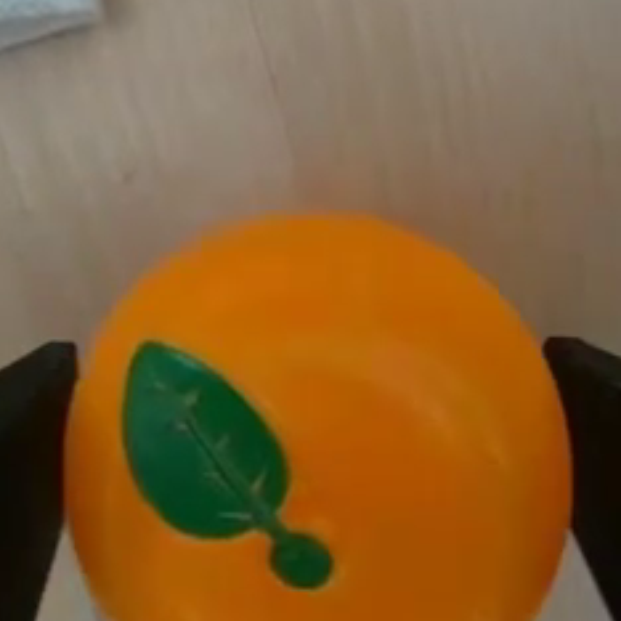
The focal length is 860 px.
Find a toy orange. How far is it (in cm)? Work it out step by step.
Pixel: (322, 494)
Opposite edges: (67, 456), (566, 456)
Size in the image = 566 - 67 = 499 px
Real size: about 4.6 cm
Distance from the camera = focal length * real size / size in the image = 860 * 4.6 / 499 = 7.9 cm
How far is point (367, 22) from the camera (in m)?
0.103
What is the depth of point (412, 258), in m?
0.082
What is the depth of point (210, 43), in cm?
10.6
